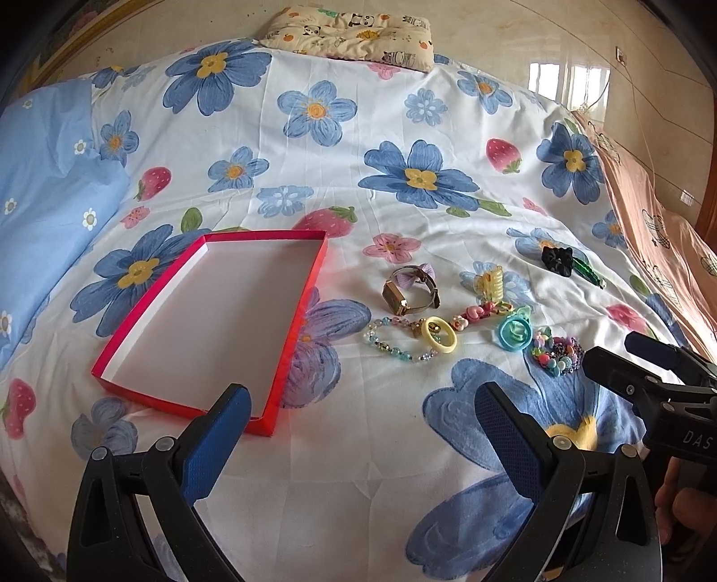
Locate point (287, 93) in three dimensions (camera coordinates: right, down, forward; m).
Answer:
(-0.170, -0.480, 0.468)

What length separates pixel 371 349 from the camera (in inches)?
9.64

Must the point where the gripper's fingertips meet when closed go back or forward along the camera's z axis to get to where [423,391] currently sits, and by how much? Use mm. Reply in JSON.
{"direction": "forward", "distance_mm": 75}

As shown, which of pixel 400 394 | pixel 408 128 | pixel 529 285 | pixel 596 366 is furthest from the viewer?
pixel 408 128

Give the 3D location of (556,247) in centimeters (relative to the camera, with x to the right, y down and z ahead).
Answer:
(37.3, -11.4, 42.9)

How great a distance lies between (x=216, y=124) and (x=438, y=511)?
0.75m

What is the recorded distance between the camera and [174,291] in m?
0.32

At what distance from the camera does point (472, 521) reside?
0.13 meters

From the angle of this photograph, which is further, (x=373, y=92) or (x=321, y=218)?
(x=373, y=92)

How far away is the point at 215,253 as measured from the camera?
0.39m

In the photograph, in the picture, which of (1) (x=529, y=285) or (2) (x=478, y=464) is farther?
(1) (x=529, y=285)

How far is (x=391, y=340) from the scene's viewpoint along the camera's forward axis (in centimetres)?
25.3

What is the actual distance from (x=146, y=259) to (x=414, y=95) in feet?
2.29

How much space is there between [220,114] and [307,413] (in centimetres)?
65.2

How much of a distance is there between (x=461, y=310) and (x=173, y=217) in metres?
0.56

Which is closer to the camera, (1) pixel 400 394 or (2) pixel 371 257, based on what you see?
(1) pixel 400 394

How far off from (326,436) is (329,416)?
0.02 meters

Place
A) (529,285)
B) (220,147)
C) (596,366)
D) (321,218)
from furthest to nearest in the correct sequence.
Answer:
(220,147) → (321,218) → (529,285) → (596,366)

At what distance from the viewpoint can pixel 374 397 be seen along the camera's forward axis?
7.97 inches

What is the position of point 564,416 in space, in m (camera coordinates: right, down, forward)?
(0.174, 0.095, 0.177)

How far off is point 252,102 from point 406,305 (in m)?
0.57

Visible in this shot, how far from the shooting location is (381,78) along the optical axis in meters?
0.50

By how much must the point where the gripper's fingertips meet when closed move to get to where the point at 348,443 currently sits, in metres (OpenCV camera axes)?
(-0.009, 0.057, 0.038)

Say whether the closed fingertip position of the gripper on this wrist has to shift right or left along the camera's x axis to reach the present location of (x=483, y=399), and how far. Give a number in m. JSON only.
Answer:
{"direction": "right", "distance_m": 0.050}

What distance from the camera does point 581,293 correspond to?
329 mm

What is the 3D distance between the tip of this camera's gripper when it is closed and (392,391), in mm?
86

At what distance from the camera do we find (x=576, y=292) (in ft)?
1.08
